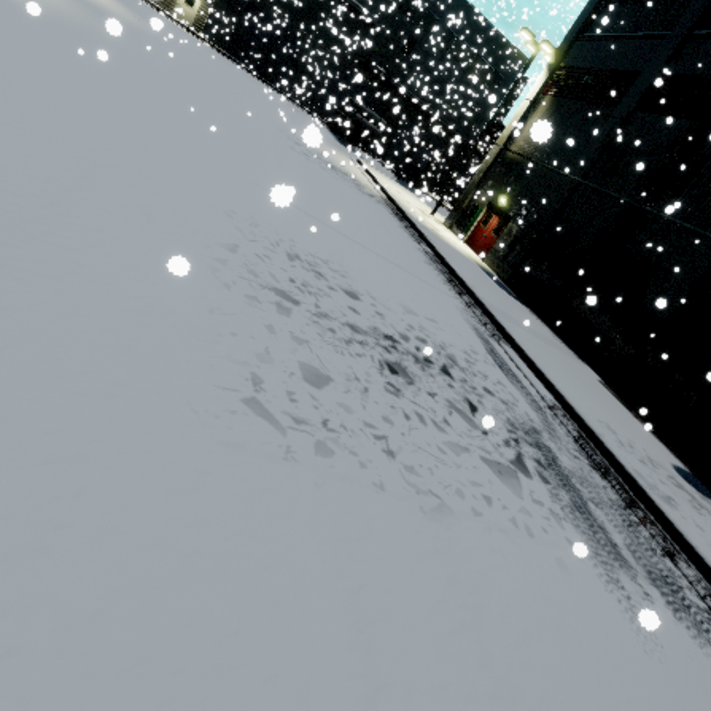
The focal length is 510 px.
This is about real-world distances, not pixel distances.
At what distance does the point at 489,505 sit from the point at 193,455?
300 centimetres

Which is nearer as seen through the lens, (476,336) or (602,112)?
(476,336)

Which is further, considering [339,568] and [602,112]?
[602,112]

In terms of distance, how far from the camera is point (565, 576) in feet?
15.1

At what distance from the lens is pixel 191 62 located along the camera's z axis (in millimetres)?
24785

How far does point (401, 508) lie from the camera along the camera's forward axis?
416 cm

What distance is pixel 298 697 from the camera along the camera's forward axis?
7.93 feet

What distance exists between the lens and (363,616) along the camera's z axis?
3.02 meters

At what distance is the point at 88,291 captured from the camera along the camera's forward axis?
447 centimetres

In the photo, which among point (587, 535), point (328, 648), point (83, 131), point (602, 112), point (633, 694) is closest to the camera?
point (328, 648)

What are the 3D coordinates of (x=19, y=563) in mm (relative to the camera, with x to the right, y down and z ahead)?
(-1440, 919, 2357)

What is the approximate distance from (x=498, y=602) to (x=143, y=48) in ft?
70.9

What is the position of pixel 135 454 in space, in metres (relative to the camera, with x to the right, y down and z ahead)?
(-1.30, 0.61, 3.23)

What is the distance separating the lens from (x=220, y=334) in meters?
5.03

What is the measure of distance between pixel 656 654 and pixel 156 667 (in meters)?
4.41

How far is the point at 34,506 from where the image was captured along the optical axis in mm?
2620

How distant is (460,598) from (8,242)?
4.49 metres

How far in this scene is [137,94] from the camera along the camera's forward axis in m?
12.2

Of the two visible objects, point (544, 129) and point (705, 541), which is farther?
point (705, 541)

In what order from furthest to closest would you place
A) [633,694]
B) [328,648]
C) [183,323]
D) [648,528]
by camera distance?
[648,528] → [183,323] → [633,694] → [328,648]

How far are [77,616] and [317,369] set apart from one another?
136 inches

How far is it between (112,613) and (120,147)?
7.66 meters

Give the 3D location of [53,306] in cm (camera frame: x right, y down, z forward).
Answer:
(-218, -34, 405)
